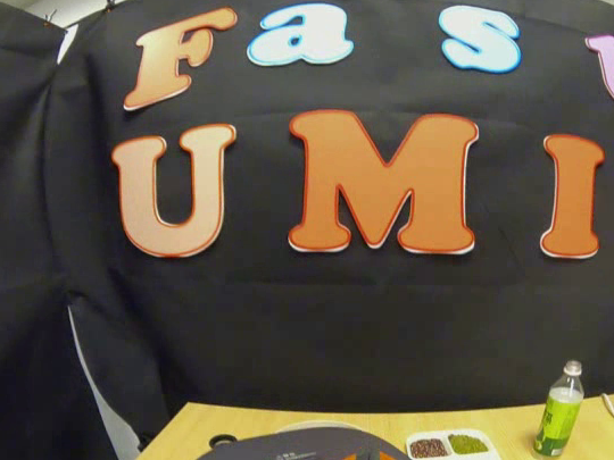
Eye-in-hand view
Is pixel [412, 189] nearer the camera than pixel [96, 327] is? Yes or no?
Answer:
Yes.
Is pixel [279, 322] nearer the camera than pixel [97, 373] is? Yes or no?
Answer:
Yes.
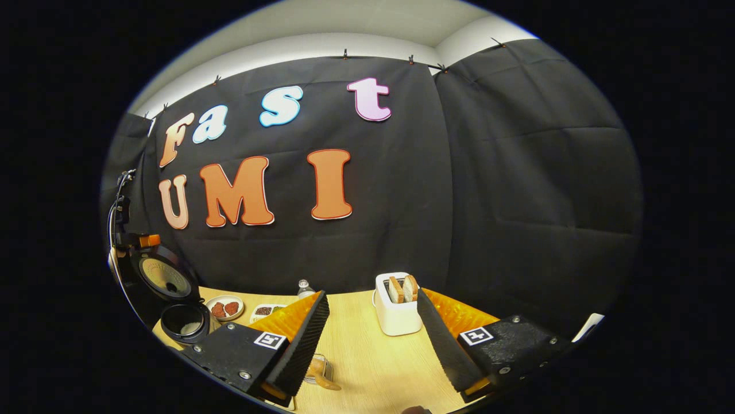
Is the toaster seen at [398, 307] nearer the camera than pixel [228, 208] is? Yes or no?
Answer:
Yes.
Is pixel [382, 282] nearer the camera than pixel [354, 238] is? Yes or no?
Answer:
Yes.
